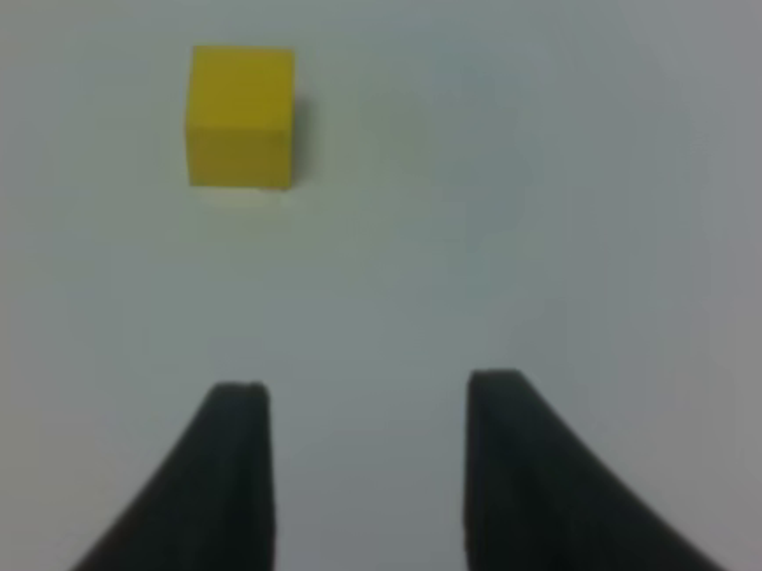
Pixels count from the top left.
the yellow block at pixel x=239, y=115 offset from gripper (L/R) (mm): 25 to the left
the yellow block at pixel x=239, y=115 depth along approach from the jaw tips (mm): 271
